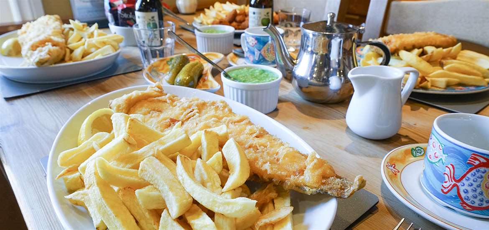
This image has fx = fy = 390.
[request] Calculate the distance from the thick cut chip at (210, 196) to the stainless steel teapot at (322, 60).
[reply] 295mm
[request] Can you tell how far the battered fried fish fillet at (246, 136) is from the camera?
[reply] 414mm
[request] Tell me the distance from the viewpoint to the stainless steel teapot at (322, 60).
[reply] 546mm
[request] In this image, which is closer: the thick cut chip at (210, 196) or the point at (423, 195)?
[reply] the thick cut chip at (210, 196)
